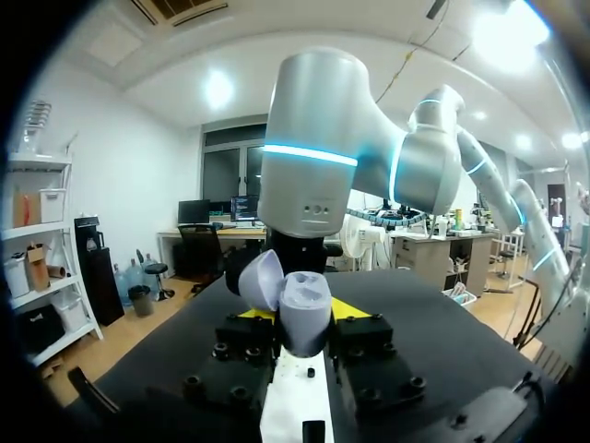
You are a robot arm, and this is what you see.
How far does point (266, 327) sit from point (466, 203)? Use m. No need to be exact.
It comes to 3.09 m.
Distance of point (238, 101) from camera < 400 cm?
yes
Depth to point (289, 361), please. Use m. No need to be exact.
0.24 m from the camera.
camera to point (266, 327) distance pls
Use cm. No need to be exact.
Around 8 cm.
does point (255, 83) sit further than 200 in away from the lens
no
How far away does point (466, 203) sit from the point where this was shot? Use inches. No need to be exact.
It's about 80 in away.
